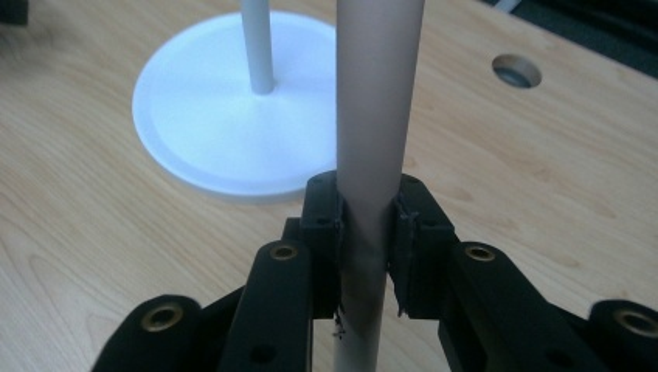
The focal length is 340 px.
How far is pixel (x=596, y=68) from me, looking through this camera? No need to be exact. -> About 34 cm.
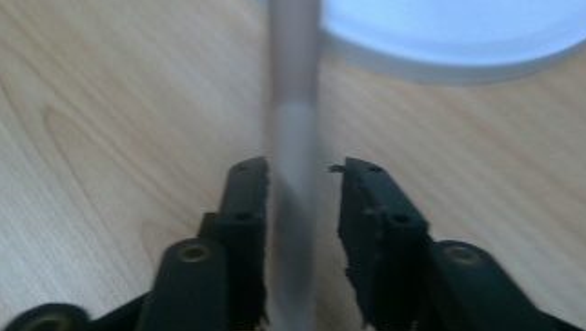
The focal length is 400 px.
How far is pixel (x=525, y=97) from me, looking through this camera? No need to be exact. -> About 17 cm.
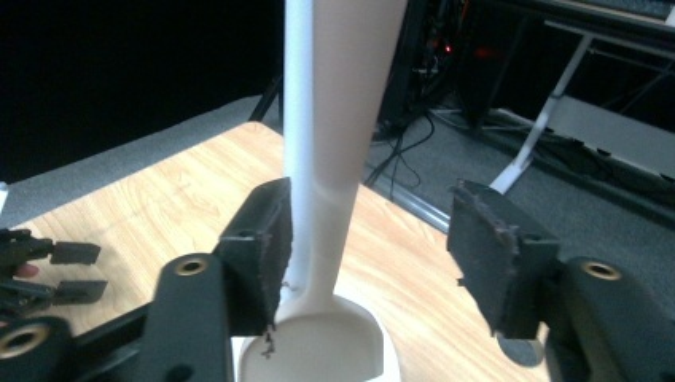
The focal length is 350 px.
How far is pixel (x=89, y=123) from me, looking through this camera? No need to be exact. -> About 127 cm.
